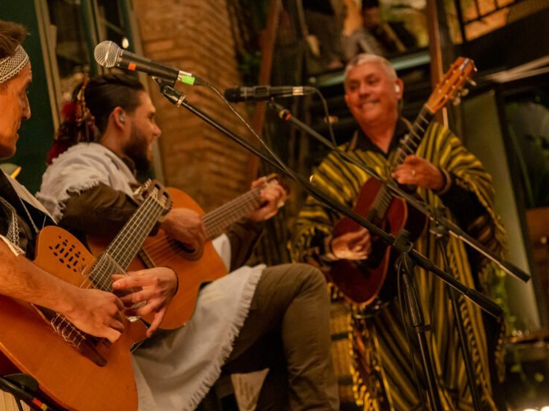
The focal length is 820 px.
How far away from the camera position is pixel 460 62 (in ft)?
10.8

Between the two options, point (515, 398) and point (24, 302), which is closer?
point (24, 302)

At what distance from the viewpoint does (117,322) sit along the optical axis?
75.0 inches

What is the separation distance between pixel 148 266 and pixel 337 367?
2.18 metres

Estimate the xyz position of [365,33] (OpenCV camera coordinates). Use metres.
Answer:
(0.88, -1.67, 7.98)

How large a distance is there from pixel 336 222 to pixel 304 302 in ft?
2.02

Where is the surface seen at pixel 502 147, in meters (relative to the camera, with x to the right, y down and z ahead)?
(1.61, -0.41, 5.81)

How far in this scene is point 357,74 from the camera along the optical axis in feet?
12.0

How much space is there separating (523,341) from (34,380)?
4404mm

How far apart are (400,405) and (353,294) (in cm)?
51

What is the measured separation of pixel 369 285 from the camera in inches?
129

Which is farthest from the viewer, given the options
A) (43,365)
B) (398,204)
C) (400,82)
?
(400,82)

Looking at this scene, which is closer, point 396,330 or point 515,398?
point 396,330

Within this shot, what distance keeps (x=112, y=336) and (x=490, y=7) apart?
835 cm

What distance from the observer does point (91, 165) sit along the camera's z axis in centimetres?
290

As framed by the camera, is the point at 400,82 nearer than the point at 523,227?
Yes

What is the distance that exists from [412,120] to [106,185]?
3.46 m

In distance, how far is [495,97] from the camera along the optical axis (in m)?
5.98

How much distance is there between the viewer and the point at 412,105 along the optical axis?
581cm

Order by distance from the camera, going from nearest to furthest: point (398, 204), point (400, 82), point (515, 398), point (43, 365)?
point (43, 365) → point (398, 204) → point (400, 82) → point (515, 398)

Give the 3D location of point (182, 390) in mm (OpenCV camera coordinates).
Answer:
(-310, 628, 2760)

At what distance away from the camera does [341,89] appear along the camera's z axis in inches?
261

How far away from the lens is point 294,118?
241 cm
